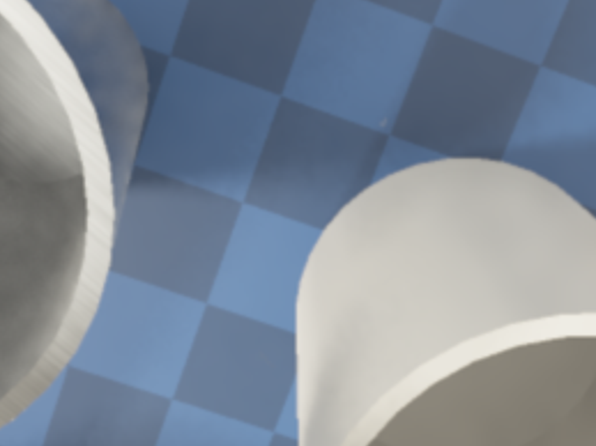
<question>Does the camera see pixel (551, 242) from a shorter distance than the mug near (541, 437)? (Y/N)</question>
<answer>Y</answer>
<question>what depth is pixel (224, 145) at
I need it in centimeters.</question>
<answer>23.3 cm</answer>
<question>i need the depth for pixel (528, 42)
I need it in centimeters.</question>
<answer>22.8 cm</answer>
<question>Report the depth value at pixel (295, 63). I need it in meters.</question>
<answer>0.229 m</answer>
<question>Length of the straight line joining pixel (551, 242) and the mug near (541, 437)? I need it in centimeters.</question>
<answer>9.4 cm</answer>
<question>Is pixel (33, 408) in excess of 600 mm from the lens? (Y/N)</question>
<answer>N</answer>
